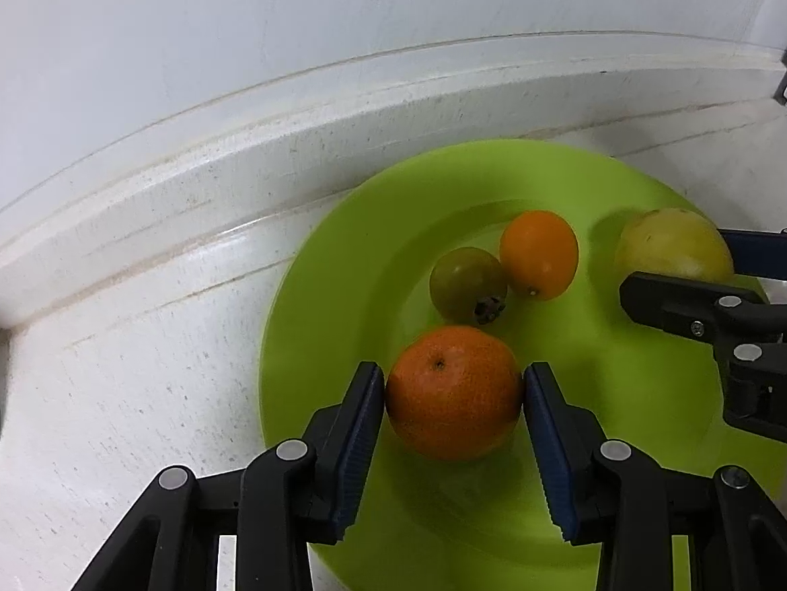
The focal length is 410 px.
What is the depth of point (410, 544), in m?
0.107
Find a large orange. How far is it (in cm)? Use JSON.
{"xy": [453, 404], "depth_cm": 10.2}
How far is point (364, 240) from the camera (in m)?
0.163
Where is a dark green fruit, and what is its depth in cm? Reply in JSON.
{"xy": [467, 284], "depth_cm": 14.3}
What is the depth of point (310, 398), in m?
0.128
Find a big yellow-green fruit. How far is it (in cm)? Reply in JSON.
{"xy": [667, 239], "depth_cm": 13.5}
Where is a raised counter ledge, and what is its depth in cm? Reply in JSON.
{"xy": [324, 114], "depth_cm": 16.7}
